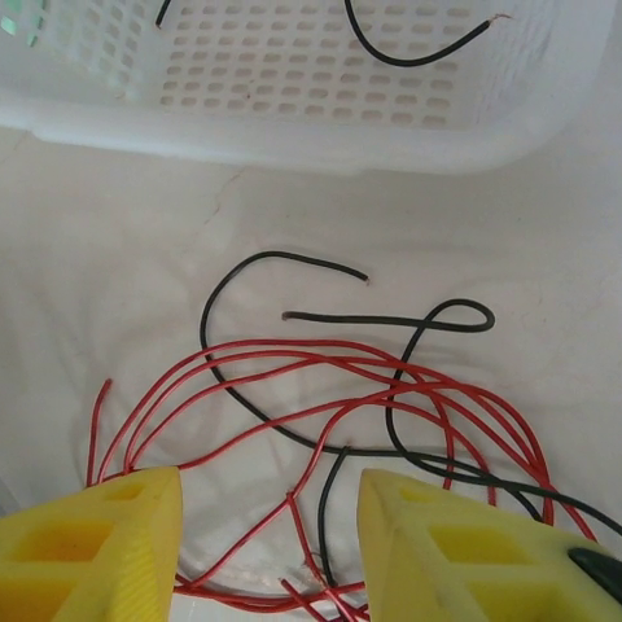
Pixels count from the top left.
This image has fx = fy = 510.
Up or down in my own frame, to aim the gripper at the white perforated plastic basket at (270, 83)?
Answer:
up
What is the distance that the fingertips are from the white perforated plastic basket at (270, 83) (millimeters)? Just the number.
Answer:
250
